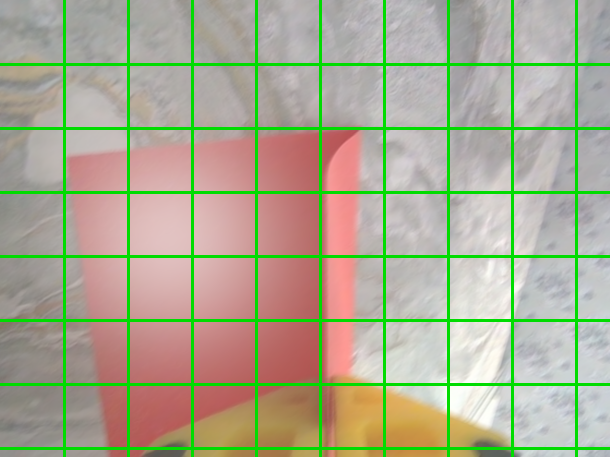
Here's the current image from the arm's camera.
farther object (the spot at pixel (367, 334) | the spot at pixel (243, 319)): the spot at pixel (367, 334)
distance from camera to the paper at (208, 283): 0.085 meters
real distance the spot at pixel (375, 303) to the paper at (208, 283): 0.129 meters
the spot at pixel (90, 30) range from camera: 0.076 meters
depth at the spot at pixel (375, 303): 0.200 meters
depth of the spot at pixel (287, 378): 0.092 meters
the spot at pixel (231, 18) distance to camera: 0.097 meters
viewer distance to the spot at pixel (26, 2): 0.068 meters
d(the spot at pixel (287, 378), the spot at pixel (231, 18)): 0.081 meters
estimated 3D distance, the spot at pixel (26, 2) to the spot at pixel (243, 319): 0.065 meters
